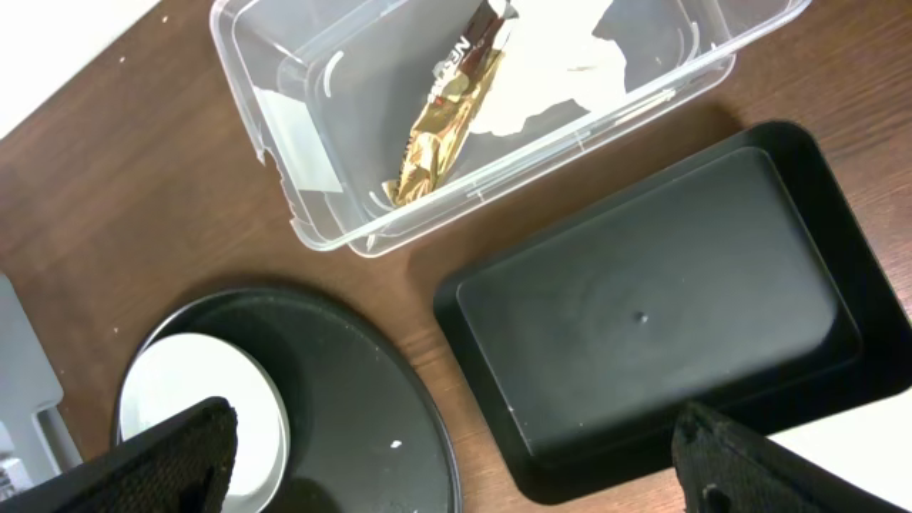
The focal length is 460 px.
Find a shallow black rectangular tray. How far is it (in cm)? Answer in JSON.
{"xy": [670, 314], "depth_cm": 34.0}
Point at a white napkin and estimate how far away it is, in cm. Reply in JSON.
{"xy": [572, 71], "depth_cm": 32.7}
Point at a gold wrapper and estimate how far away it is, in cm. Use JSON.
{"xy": [449, 116], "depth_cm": 32.8}
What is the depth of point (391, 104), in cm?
38.3
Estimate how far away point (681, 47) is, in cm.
32.6
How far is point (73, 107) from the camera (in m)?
0.47
